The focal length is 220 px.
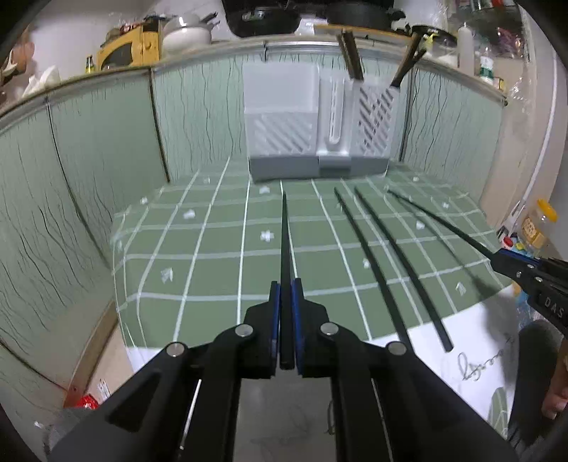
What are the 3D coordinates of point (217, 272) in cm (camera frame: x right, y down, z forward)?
(-6.0, 3.4, 19.0)

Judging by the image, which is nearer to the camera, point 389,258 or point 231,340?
point 231,340

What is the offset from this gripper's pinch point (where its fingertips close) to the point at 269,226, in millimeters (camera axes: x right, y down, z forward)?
(-16, -44, 110)

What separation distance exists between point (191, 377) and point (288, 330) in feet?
0.149

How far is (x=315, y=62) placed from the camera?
492 mm

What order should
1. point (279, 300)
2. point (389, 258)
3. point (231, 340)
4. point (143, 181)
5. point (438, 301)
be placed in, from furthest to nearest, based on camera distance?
point (143, 181) > point (389, 258) > point (438, 301) > point (279, 300) > point (231, 340)

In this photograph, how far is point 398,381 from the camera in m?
0.049

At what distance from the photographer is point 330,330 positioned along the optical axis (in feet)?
0.251

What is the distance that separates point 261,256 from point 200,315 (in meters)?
0.080

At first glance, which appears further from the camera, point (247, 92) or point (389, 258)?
point (247, 92)

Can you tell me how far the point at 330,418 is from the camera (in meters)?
0.093

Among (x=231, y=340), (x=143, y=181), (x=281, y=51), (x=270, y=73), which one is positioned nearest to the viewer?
(x=231, y=340)

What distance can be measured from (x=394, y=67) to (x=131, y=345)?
2.668 feet

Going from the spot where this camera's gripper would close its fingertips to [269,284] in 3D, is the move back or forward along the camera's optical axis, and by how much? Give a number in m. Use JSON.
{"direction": "forward", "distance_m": 0.050}

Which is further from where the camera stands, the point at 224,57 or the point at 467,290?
the point at 224,57

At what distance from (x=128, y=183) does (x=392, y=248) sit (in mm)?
781

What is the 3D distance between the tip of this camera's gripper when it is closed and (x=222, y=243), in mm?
112

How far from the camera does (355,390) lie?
1.92 inches

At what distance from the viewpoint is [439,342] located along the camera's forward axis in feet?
0.415

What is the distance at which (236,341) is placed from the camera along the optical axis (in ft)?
0.237

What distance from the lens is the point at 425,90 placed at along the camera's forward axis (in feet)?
1.490

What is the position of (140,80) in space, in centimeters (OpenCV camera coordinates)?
(-51.6, -55.7, 51.0)

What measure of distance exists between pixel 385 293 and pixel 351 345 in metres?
0.118

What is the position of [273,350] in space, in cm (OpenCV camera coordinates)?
(-0.4, 4.2, 7.1)

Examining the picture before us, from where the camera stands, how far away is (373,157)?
1.056ft

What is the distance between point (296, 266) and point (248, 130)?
200 millimetres

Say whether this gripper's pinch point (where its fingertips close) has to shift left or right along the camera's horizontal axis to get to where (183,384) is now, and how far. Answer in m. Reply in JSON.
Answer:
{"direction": "left", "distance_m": 0.033}
